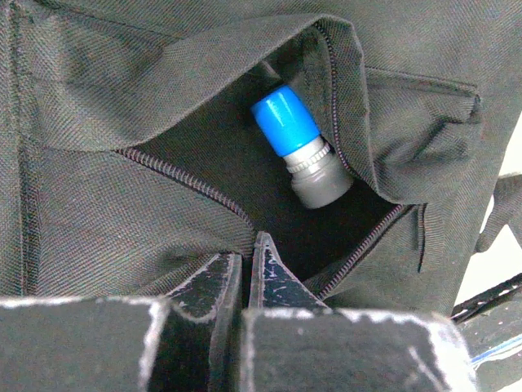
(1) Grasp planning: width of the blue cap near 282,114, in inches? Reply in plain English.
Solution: In reality, the blue cap near 282,114 is 1.0 in wide.
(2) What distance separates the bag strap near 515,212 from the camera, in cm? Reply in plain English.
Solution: Measured from the camera, the bag strap near 515,212 is 26.9 cm away.
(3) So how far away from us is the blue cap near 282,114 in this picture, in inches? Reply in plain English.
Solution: Relative to the camera, the blue cap near 282,114 sits at a depth of 6.9 in.
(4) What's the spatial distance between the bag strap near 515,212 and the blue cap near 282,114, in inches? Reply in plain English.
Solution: Between the bag strap near 515,212 and the blue cap near 282,114, the distance is 8.4 in.
